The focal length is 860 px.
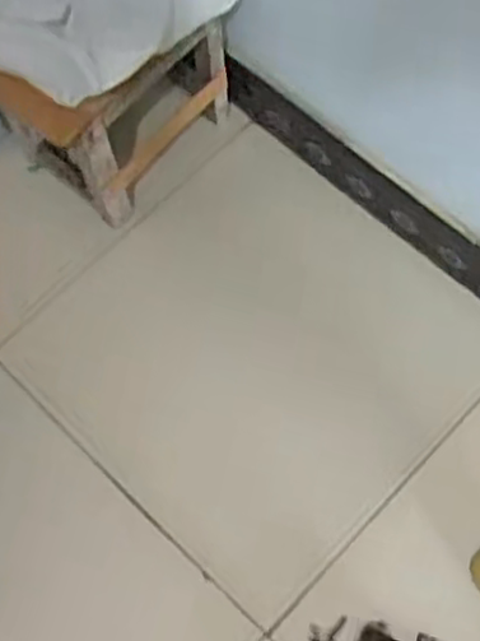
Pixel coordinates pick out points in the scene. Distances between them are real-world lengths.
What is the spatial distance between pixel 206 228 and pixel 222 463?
429mm

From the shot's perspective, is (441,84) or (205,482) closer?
(441,84)

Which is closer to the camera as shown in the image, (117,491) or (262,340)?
(117,491)

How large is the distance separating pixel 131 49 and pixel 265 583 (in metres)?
0.78

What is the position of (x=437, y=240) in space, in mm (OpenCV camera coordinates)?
(322, -131, 1393)

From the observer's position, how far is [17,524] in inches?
51.94

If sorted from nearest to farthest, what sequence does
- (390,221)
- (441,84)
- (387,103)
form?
(441,84)
(387,103)
(390,221)

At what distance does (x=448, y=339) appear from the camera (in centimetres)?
149.3

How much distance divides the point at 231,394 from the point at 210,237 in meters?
0.29

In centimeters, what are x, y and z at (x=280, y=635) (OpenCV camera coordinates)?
(5.9, 45.4, 123.5)

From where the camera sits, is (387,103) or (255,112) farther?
(255,112)

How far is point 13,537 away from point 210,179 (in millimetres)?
702

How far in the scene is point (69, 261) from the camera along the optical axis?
152.6 cm

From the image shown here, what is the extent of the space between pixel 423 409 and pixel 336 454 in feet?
0.56

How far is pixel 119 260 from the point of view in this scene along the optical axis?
1.54 meters

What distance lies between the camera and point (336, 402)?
1.46 metres

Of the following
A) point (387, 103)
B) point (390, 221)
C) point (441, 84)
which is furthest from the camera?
point (390, 221)

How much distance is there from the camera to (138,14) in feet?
3.63

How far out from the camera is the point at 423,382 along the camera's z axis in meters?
1.47

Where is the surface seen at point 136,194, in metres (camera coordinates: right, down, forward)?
(-0.184, -0.226, 1.566)

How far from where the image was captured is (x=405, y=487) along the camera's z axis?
135.4 centimetres

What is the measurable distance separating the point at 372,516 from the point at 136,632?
396mm

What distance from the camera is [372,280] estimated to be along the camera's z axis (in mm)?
1536
